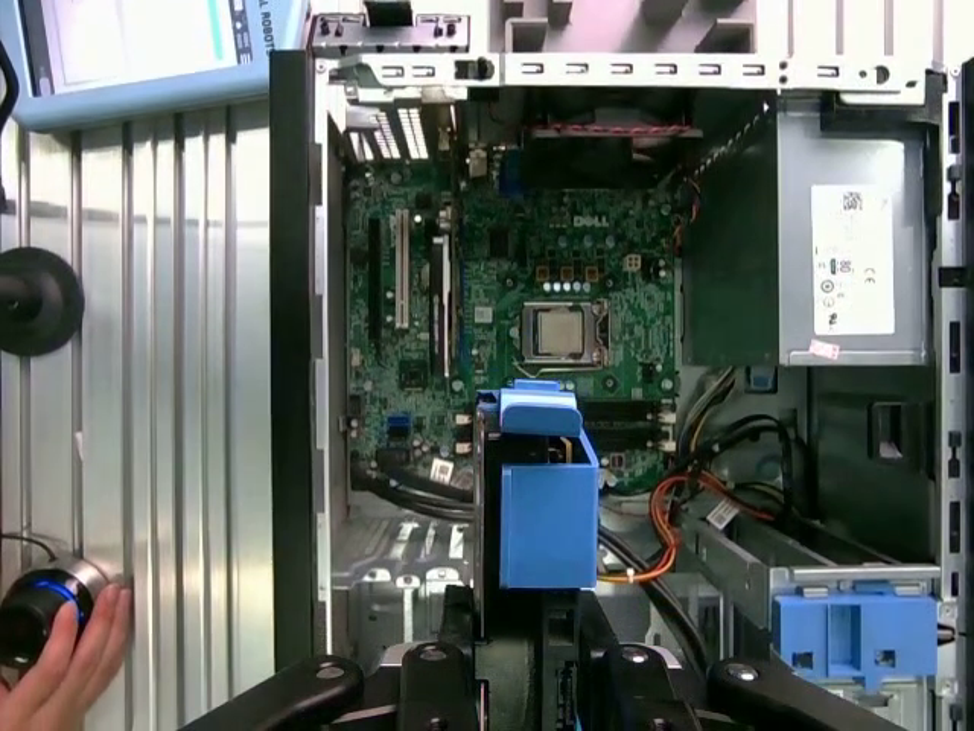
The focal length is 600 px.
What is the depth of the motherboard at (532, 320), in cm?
44.9
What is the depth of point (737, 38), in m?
0.43
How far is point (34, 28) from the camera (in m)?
0.43
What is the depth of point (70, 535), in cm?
45.9
